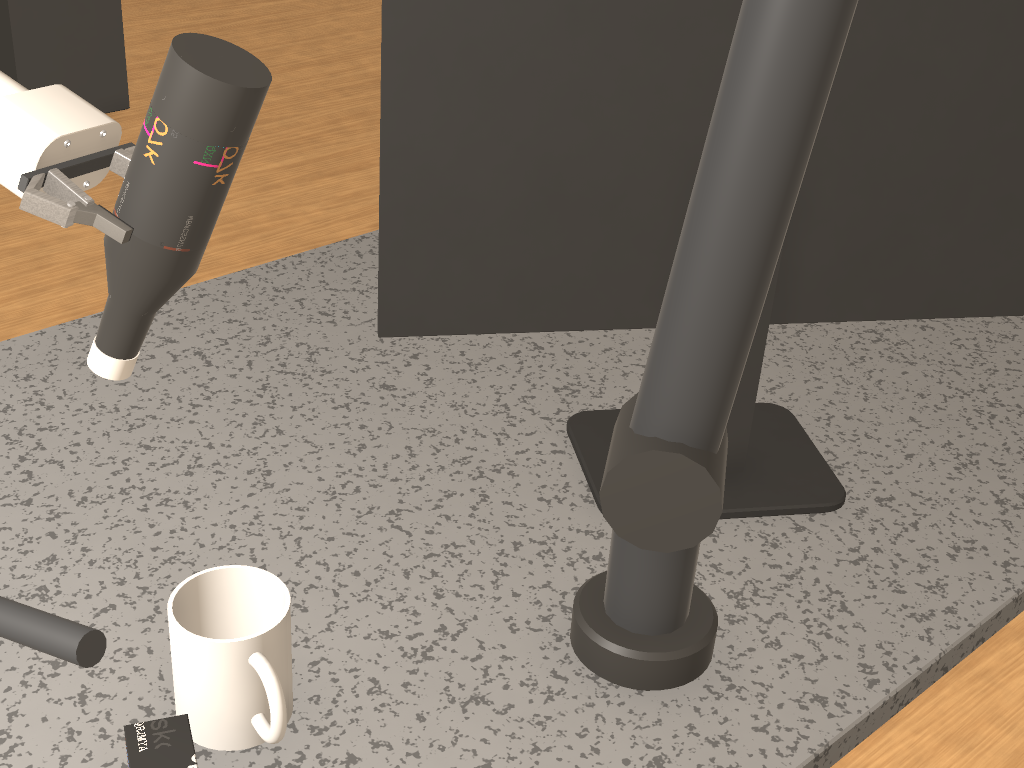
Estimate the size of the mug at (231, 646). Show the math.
True size ≈ 11.9 cm
Edges: (225, 565), (240, 749)
Apparent size = sqrt((240 - 225)^2 + (749 - 565)^2) = 185 px
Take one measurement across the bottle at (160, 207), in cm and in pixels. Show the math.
True size ≈ 5.8 cm
Edges: (119, 193), (214, 226)
Apparent size = sqrt((214 - 119)^2 + (226 - 193)^2) = 101 px
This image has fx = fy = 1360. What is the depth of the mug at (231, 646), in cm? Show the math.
Depth = focal length * true size / apparent size = 1360 * 11.9 / 185 = 87.5 cm
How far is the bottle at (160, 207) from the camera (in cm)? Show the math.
Depth = focal length * true size / apparent size = 1360 * 5.8 / 101 = 78.1 cm
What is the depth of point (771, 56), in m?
0.745
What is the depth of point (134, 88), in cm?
404.8
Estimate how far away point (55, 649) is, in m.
0.763
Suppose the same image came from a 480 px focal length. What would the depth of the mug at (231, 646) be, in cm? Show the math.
Depth = focal length * true size / apparent size = 480 * 11.9 / 185 = 30.9 cm
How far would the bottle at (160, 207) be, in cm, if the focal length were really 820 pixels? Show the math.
Depth = focal length * true size / apparent size = 820 * 5.8 / 101 = 47.1 cm
